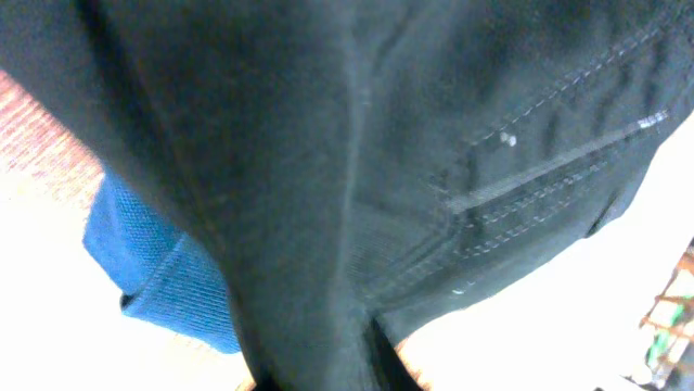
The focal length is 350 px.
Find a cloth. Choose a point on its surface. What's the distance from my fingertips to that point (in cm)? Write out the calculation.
Where the fingertips would meet: at (342, 323), depth: about 9.5 cm
Cloth: at (157, 265), depth: about 11.5 cm
Forward = object depth - fingertip depth = 11.5 - 9.5 = 2.0 cm
Right of the fingertips: about -6.1 cm
Down from the fingertips: about -1.1 cm
Distance = sqrt(forward^2 + right^2 + down^2) = sqrt(2.0^2 + (-6.1)^2 + (-1.1)^2) = 6.5 cm
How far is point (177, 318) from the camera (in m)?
0.12
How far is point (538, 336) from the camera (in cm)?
22.8
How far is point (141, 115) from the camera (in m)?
0.12
